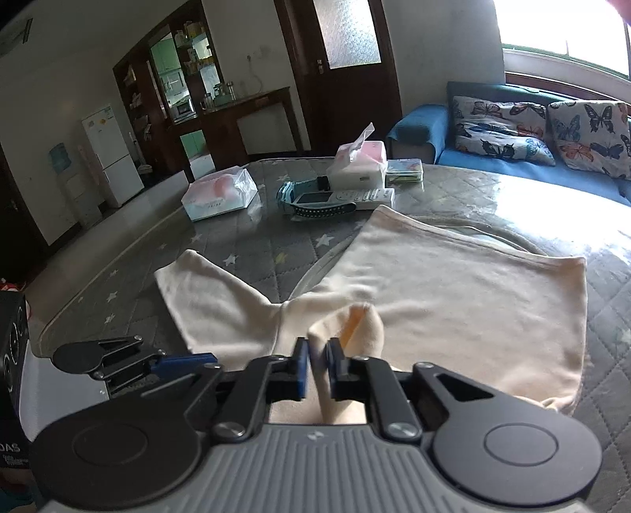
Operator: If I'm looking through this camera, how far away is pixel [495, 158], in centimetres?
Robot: 124.1
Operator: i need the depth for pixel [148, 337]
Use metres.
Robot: 0.309
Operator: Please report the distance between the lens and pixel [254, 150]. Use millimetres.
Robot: 2806
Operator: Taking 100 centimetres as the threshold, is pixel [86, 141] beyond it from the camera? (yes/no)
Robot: Yes.
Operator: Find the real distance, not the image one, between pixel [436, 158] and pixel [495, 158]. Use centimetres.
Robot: 39.0
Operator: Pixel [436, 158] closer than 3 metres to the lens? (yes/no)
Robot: Yes.
